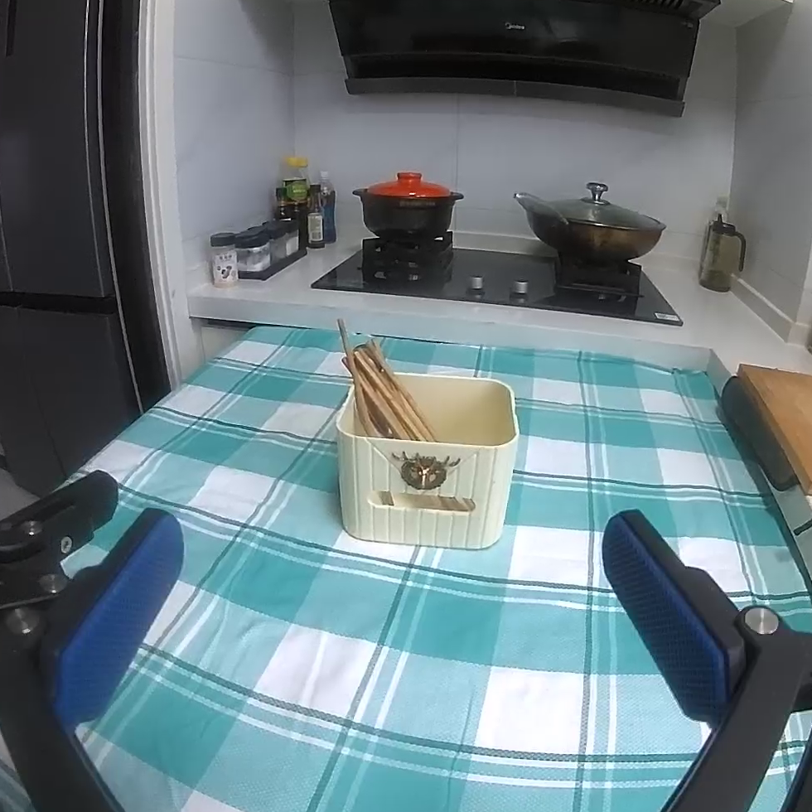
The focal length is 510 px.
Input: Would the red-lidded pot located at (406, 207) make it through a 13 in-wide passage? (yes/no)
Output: yes
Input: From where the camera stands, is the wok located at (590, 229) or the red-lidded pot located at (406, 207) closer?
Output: the wok
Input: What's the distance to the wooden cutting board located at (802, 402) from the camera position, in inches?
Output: about 21.1 in
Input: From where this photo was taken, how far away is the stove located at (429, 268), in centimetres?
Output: about 109.5 cm
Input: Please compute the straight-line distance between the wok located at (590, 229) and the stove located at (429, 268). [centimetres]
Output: about 35.8 cm
